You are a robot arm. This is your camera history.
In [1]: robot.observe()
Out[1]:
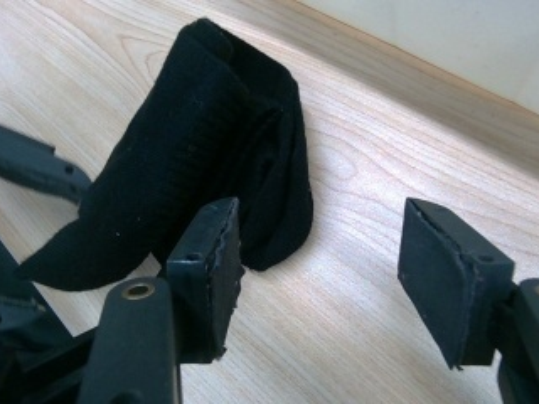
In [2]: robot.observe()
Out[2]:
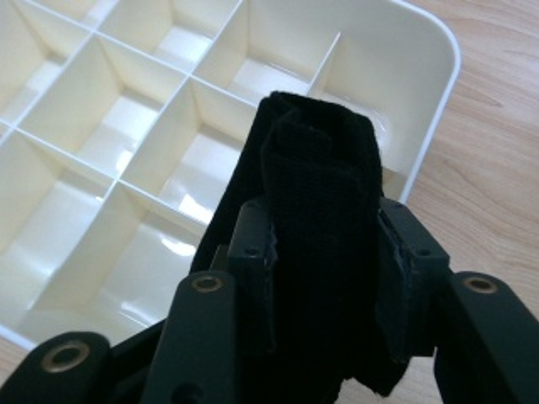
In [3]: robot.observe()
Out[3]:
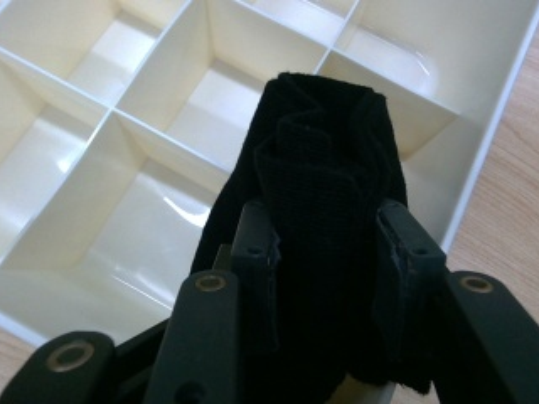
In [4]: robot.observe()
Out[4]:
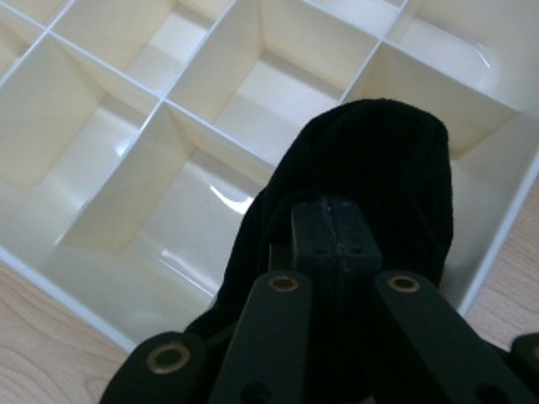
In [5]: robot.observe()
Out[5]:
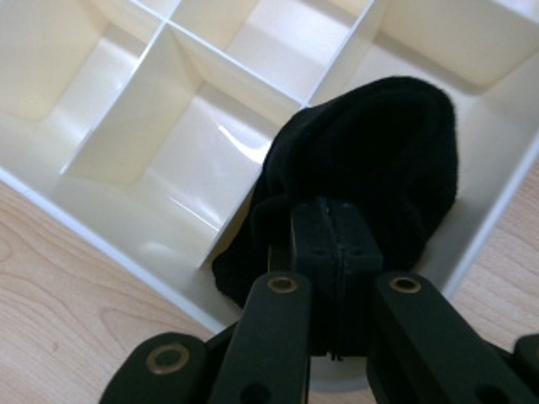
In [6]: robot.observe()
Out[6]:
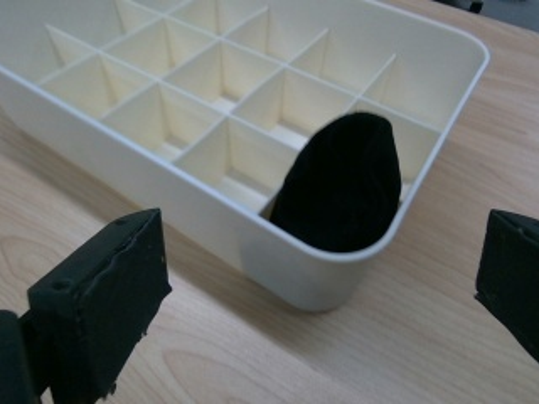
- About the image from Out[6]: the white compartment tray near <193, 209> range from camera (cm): 17.7
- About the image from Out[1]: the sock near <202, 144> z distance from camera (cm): 13.5
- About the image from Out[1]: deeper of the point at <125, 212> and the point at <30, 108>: point at <30, 108>
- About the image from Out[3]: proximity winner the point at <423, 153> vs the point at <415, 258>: point at <415, 258>
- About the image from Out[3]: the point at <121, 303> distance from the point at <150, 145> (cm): 6.9
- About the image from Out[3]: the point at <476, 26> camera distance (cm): 16.1
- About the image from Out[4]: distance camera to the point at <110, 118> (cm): 18.9
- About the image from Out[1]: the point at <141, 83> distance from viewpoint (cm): 20.9
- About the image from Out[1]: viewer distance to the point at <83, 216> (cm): 13.1
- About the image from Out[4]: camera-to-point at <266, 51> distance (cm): 18.8
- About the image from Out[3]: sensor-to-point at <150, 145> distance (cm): 15.2
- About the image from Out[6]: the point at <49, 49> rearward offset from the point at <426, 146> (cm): 6.1
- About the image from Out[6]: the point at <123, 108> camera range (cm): 22.7
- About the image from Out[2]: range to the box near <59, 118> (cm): 19.8
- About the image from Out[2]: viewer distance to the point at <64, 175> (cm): 21.8
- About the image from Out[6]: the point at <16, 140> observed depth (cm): 27.3
